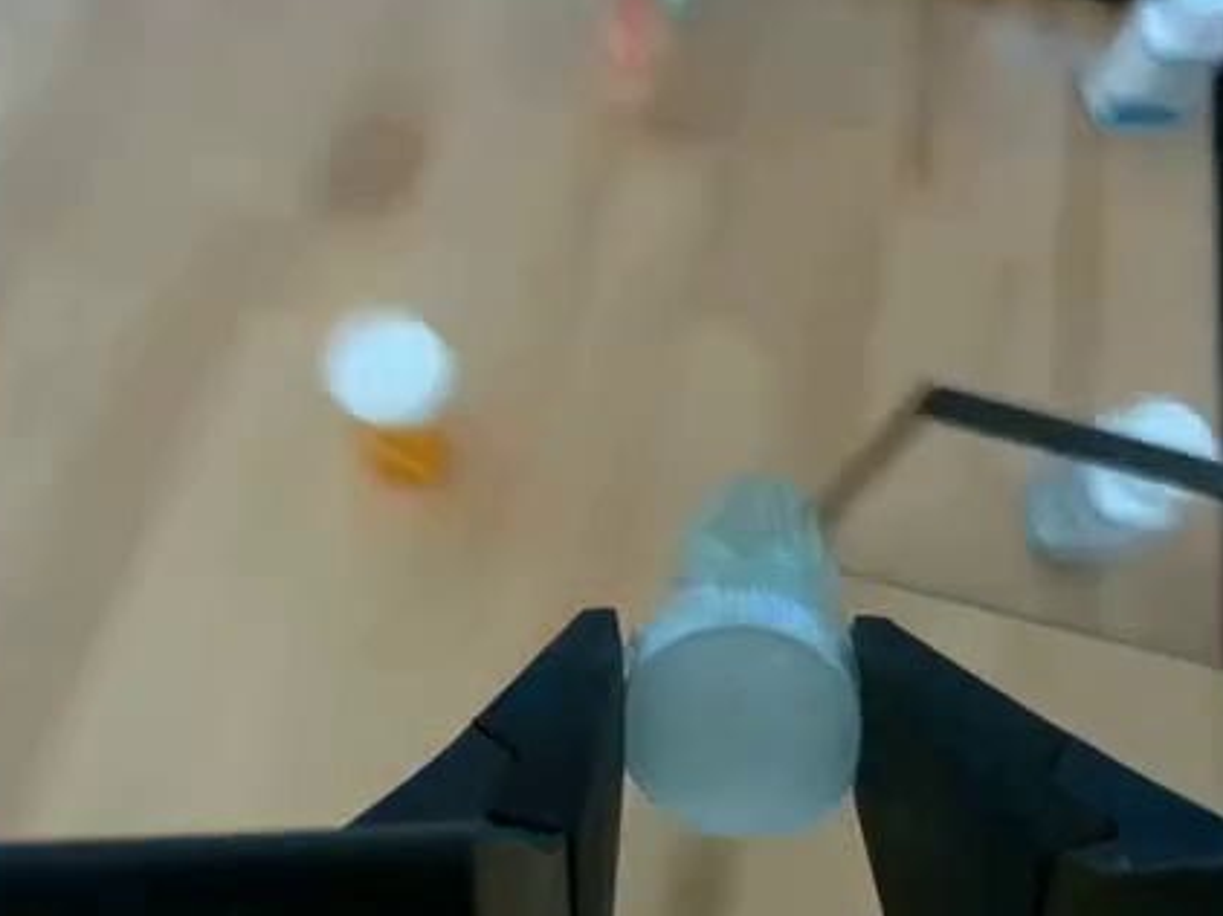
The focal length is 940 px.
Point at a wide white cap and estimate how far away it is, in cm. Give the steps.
Location: (386, 366)
Edges: (323, 366), (453, 366)
Size in pixels = 453 - 323 = 130 px
Physical size ≈ 4.7 cm
Distance from the camera = focal length × physical size / size in pixels = 940 × 4.7 / 130 = 34.0 cm
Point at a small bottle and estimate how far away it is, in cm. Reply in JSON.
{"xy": [1149, 79], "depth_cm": 51.0}
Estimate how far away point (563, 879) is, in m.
0.064
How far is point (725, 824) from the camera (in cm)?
9.9
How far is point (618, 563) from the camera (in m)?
0.402
